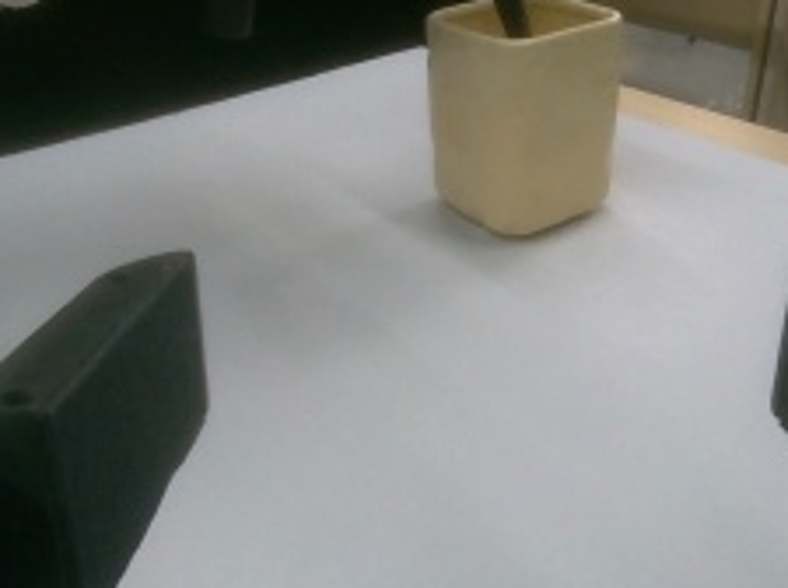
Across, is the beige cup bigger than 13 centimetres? No.
